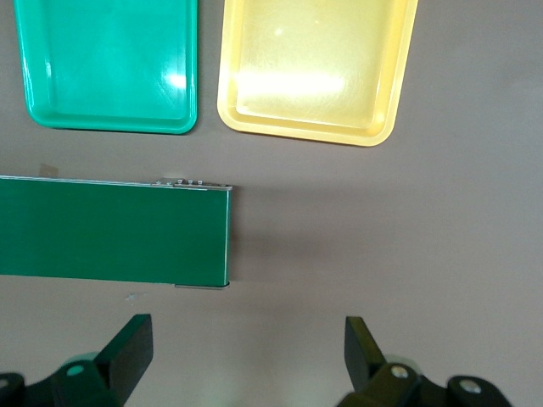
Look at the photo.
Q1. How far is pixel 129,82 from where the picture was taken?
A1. approximately 49.8 cm

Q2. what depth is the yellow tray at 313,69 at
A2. approximately 49.5 cm

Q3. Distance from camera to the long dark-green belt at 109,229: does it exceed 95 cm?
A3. no

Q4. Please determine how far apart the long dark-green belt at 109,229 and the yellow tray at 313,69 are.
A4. approximately 38.6 cm

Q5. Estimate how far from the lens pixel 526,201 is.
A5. approximately 54.6 cm

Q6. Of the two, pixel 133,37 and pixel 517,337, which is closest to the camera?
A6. pixel 133,37

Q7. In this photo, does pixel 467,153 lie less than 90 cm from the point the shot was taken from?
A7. yes

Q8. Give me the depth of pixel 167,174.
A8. approximately 53.2 cm

